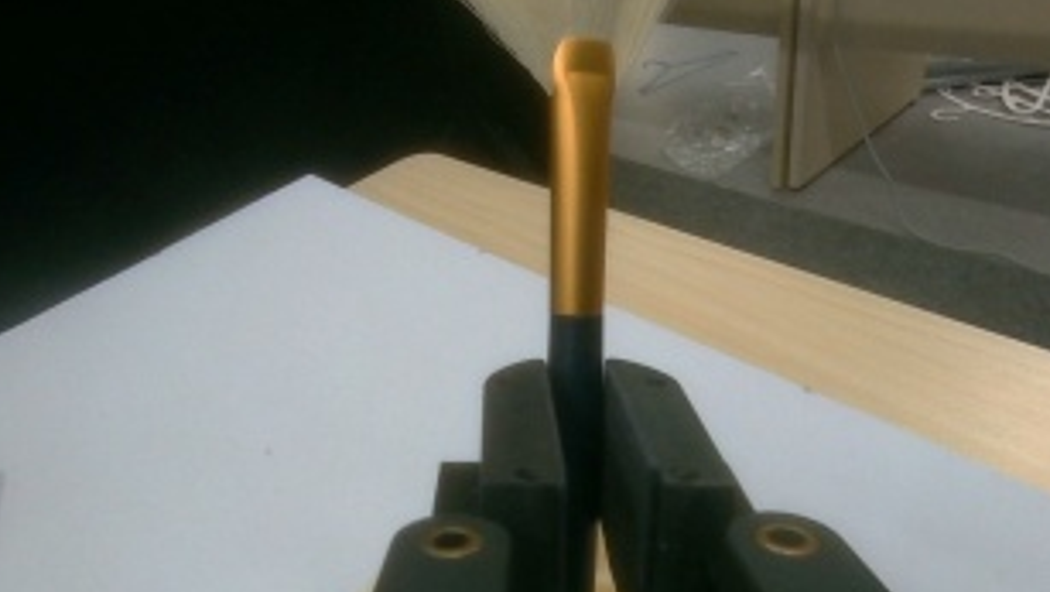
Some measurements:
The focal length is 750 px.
Actual length of the gold ferrule @ <583, 73>, please. 3.1 cm
From the camera, how far is the gold ferrule @ <583, 73>? 8.4 cm
